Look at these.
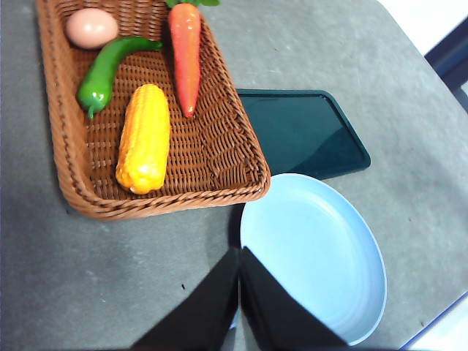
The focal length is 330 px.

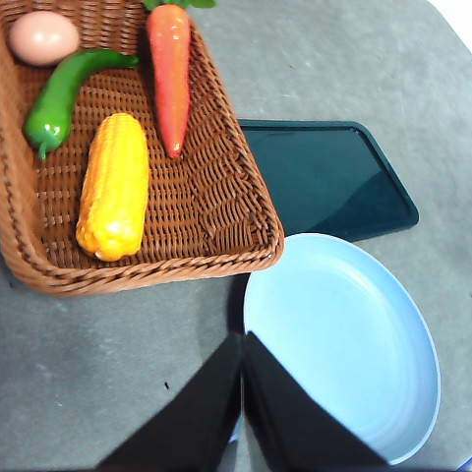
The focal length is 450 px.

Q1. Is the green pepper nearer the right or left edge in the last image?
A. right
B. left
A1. B

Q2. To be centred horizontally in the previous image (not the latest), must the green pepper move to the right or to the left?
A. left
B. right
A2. B

